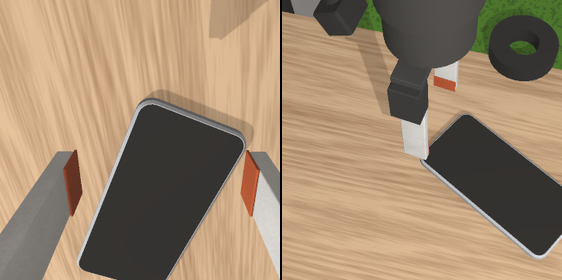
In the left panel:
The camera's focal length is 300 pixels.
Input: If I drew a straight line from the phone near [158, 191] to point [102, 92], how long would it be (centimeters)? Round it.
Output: 7 cm
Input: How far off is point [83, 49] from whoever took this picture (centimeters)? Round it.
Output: 17 cm
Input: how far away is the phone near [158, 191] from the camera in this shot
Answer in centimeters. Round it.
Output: 20 cm
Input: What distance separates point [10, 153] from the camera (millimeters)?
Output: 201 mm
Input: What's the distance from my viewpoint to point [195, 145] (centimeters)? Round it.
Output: 18 cm
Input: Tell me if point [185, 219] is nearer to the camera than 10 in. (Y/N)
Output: Y
